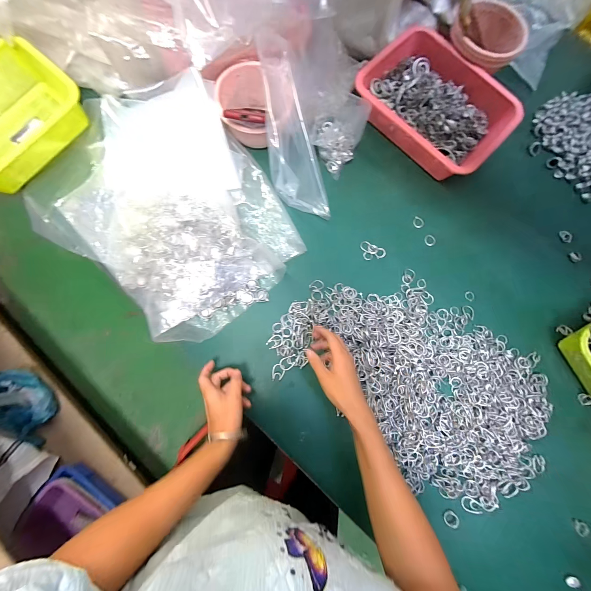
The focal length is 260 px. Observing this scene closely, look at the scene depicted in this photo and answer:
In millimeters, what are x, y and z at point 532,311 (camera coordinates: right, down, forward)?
(515, 36, 562)

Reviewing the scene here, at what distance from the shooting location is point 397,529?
0.310m

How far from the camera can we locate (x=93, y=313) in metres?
1.173

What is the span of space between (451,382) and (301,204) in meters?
0.464

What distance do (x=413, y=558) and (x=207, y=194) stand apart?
65.1 cm

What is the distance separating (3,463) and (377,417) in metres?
1.228

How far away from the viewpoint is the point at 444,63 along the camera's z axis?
59.4cm

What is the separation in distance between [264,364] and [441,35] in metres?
0.810

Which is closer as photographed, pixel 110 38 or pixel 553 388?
pixel 110 38

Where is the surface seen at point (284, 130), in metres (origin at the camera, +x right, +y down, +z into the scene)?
(-0.020, -0.310, 0.485)

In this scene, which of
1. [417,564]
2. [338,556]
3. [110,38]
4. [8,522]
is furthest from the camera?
[8,522]

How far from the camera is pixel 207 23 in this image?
41.4 centimetres

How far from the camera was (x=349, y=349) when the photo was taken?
0.497m

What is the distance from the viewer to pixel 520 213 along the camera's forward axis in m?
0.616

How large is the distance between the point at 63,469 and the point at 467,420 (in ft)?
3.907

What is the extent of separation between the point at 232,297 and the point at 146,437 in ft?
3.439

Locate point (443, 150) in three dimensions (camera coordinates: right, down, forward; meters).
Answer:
(0.322, -0.315, 0.562)

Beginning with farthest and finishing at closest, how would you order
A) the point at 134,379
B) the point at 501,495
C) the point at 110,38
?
1. the point at 134,379
2. the point at 501,495
3. the point at 110,38

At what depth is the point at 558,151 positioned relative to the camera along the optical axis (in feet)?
2.051

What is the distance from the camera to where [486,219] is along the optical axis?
1.975 feet

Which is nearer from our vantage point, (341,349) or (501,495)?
(341,349)

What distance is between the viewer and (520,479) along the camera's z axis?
47.9 cm

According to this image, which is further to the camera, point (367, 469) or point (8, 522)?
point (8, 522)
